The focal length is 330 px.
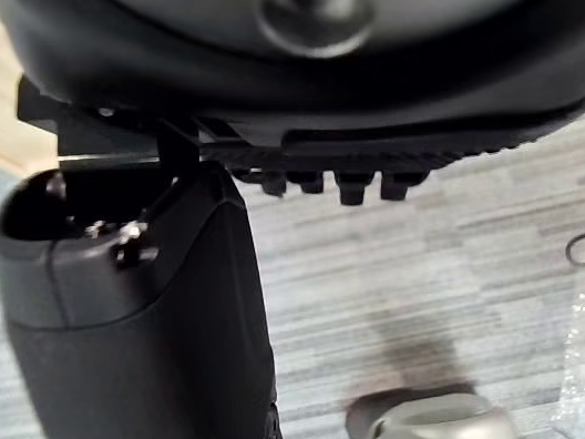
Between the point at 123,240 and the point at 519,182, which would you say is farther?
the point at 519,182

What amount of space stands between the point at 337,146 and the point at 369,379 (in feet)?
1.973

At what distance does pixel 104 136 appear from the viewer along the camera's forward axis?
5.4 centimetres

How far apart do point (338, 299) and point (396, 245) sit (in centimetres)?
14.7

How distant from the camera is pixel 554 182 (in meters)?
0.604

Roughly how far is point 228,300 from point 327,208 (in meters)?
0.589

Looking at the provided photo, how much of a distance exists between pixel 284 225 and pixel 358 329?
23.3cm

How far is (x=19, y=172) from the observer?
0.782 metres

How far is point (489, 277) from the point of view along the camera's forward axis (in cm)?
59.3

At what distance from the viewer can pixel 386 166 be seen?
83 millimetres

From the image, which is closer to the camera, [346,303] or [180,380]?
[180,380]

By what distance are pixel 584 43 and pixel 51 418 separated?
0.324 feet

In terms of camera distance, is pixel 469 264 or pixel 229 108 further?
pixel 469 264

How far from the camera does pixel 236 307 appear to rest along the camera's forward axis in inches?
2.76

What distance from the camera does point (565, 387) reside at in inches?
21.54

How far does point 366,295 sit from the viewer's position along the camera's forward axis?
24.08 inches

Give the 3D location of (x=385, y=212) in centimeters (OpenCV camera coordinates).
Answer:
(17.6, -1.4, 63.5)

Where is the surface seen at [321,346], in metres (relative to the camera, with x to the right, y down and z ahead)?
(0.053, 0.226, 0.603)

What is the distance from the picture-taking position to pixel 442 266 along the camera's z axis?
0.606 meters

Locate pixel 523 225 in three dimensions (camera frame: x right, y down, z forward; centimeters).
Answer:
(41.5, 1.1, 60.0)

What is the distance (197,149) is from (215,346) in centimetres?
3.8
